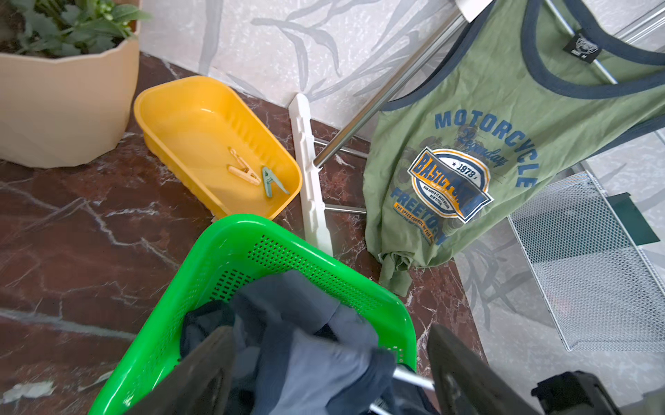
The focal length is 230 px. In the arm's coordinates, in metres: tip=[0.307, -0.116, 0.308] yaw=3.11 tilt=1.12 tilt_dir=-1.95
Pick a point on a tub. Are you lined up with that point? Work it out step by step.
Tub: at (161, 104)
Where the gripper would land if lowered straight down: (199, 349)
Error right in the image ≈ -0.140 m
Error up in the image ≈ 0.303 m
Image right, in the arm's axes = (cos(yaw), sin(yaw)) = (cos(3.11), sin(3.11)) = (-1.000, 0.032)
Image up, in the arm's axes = (-sin(yaw), cos(yaw)) = (-0.032, -1.000)
Move = error right * image right + error up * image up = -0.140 * (-1.000, 0.032) + 0.303 * (-0.032, -1.000) = (0.130, -0.307) m
Target = tip + move = (0.307, -0.116) + (0.130, -0.307) = (0.437, -0.423) m
Distance to move = sqrt(0.130^2 + (-0.307)^2) = 0.333 m
Lined up (within 0.02 m)? 0.333 >= 0.02, so no
